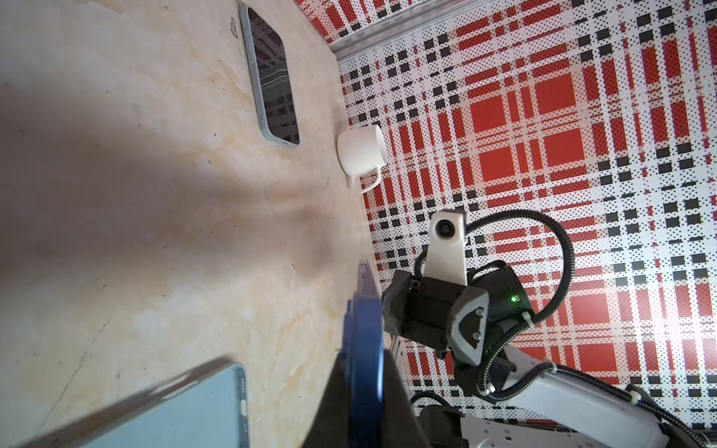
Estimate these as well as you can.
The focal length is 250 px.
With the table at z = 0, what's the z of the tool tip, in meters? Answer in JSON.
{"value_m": 0.15}
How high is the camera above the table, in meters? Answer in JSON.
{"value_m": 0.18}
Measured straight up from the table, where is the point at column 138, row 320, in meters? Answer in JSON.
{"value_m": 0.00}
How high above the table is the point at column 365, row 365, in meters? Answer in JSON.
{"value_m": 0.16}
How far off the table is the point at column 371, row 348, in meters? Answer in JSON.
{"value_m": 0.16}
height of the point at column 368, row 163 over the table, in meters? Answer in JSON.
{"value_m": 0.06}
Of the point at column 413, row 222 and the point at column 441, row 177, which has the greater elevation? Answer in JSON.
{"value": "point at column 441, row 177"}
